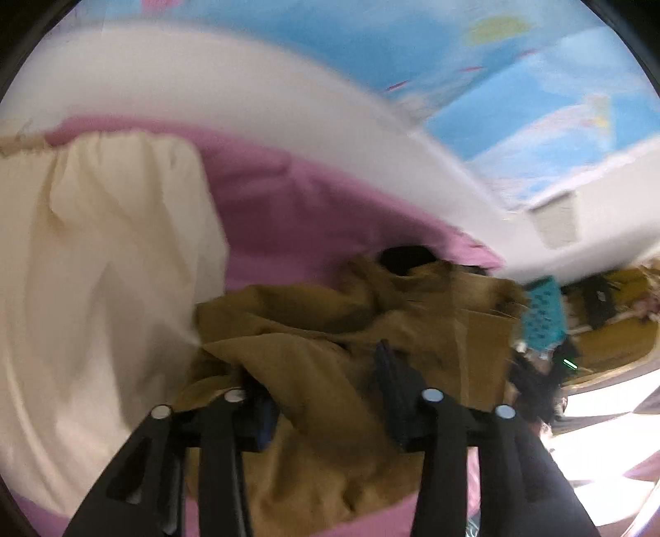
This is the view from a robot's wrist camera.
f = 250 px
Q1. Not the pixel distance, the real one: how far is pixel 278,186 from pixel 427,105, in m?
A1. 0.149 m.

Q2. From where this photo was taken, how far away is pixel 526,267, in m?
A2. 0.552 m.

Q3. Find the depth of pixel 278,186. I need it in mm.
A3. 219 mm.

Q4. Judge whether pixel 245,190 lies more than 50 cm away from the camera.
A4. Nope.

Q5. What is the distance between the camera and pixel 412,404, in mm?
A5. 74 mm.

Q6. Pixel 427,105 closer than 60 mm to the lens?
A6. Nope.

